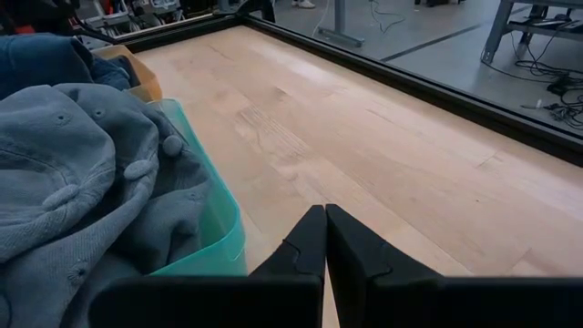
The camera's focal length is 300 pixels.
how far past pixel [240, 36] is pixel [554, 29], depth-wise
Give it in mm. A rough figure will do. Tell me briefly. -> Around 1299 mm deeper.
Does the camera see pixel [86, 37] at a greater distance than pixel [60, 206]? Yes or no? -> yes
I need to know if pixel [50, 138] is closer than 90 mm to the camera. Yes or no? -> no
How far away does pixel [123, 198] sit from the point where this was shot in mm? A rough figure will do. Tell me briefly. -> 155 mm or so.
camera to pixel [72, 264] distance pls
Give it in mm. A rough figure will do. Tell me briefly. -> Roughly 122 mm from the viewpoint.
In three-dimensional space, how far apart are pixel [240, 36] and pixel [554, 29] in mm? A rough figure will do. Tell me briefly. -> 2327 mm
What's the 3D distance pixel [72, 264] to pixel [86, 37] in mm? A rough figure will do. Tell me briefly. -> About 639 mm, straight-line.
